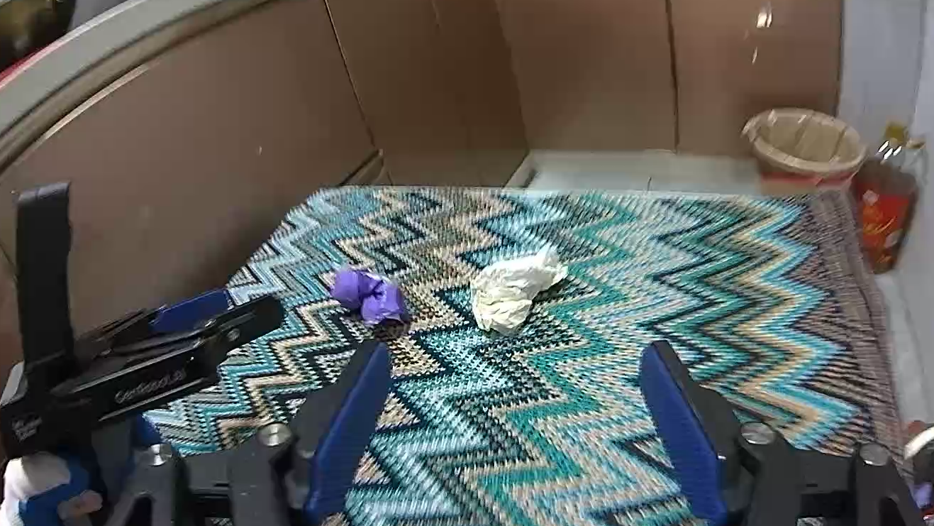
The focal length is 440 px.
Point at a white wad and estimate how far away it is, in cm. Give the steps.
Pixel: (516, 287)
Edges: (478, 325), (547, 246)
Size in pixels = √((547 - 478)² + (325 - 246)²) = 105 px
Physical size ≈ 7.2 cm
Distance = focal length × physical size / size in pixels = 440 × 7.2 / 105 = 30.2 cm
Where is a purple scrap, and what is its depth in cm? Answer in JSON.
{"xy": [371, 298], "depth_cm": 31.5}
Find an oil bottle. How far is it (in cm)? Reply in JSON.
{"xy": [888, 209], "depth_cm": 67.2}
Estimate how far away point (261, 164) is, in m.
0.507
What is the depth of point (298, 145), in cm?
56.5
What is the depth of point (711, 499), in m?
0.064
